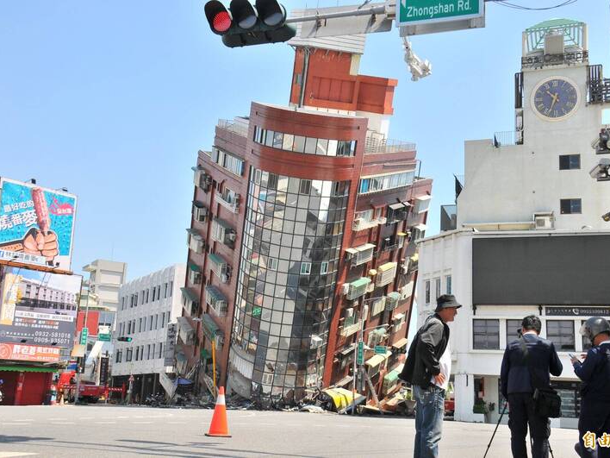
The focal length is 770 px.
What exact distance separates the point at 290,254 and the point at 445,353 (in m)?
52.3

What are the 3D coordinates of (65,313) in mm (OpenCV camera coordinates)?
(-19617, 6929, 63364)

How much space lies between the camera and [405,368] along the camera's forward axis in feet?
26.6

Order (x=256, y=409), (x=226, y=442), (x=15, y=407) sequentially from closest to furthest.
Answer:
(x=226, y=442), (x=15, y=407), (x=256, y=409)

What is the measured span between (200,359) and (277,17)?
62.7 meters

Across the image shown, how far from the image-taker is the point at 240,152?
62.4 meters

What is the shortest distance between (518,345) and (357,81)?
68176mm

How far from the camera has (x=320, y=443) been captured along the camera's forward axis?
43.8 ft

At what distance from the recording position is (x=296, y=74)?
76.9 metres

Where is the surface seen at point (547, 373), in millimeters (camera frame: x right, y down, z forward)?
(2612, 1559, 8247)

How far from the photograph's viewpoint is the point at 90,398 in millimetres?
72151

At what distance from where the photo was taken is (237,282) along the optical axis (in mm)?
62517

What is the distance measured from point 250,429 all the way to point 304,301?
1743 inches

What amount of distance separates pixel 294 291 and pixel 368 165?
39.7 ft

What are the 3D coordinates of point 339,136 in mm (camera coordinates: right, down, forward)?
(2552, -6910, 57596)

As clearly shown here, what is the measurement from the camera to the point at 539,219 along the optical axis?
51075mm

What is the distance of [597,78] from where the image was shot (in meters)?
52.5

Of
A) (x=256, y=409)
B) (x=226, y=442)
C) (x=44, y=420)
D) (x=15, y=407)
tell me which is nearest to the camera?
(x=226, y=442)

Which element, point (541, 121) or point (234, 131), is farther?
point (234, 131)

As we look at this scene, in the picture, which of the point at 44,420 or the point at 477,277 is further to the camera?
the point at 477,277

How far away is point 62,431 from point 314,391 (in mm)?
49172

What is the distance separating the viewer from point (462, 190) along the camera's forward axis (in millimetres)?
54729

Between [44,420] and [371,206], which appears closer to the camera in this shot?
[44,420]
